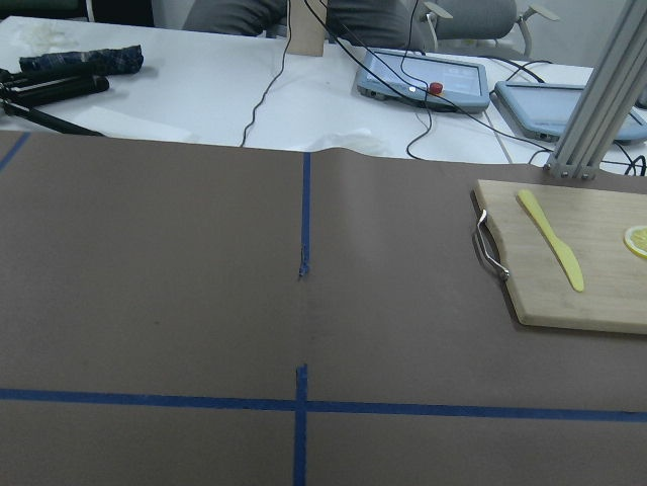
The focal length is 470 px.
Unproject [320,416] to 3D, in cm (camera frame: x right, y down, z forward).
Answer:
(-0.3, 14.8, 40.7)

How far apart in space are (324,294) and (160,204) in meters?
0.244

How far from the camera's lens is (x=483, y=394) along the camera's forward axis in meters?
0.436

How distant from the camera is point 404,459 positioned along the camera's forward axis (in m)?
0.387

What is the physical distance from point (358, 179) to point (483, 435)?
1.219 feet

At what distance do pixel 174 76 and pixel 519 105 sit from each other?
771 mm

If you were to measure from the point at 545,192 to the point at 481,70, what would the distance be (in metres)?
0.622

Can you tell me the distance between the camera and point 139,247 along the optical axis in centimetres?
53.3

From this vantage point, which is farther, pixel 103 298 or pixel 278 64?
pixel 278 64

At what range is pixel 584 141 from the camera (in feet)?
2.151

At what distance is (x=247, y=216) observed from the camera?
23.09 inches

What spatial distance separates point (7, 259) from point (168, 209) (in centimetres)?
17.8

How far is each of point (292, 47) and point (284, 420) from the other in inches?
40.12

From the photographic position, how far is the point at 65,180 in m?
0.606

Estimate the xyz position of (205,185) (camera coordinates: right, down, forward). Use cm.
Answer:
(-15.7, -7.9, 62.2)

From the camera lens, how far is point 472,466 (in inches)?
15.25

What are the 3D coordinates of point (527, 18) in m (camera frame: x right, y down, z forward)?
(0.945, -1.055, 2.181)

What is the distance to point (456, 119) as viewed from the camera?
1.025 metres

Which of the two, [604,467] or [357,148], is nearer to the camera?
[604,467]

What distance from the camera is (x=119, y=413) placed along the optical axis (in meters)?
0.394

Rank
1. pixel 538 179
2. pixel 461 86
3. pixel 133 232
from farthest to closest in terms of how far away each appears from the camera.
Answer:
pixel 461 86 → pixel 538 179 → pixel 133 232

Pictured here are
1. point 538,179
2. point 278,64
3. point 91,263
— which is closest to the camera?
point 91,263
